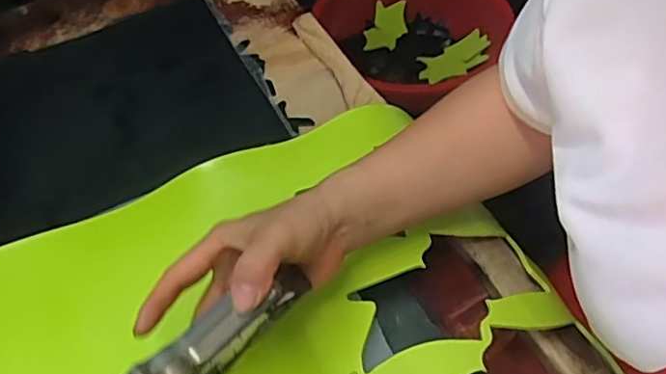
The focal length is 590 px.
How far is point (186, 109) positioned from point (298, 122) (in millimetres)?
119

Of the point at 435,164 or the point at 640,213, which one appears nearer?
the point at 640,213

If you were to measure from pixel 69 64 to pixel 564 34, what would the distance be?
1.869 feet

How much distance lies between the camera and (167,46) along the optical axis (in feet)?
2.242

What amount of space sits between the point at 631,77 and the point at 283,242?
0.635 ft

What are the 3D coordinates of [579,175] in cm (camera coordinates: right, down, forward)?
(12.0, -0.5, 28.6)

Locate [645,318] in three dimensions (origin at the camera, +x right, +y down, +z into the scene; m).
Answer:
(0.146, 0.062, 0.275)

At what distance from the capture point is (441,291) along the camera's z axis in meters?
0.480

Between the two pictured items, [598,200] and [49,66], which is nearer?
[598,200]

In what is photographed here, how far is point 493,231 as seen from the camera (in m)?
0.483

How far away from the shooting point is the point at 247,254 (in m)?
0.324

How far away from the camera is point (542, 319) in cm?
42.2

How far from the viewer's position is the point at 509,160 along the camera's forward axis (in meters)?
0.428

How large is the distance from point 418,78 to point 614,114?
0.959 m

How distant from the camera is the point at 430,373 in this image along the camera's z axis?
393mm

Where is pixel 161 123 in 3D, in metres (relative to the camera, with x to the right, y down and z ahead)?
(-0.177, -0.065, 0.609)

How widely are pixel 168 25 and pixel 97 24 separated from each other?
0.292 feet

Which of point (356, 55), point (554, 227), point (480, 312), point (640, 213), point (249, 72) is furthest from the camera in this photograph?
point (356, 55)

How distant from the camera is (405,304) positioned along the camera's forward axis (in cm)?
47.1

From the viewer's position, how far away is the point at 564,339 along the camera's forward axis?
1.416 feet

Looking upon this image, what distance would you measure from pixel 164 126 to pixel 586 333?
43.6cm

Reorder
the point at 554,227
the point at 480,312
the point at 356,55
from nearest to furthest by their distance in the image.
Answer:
the point at 480,312 < the point at 554,227 < the point at 356,55
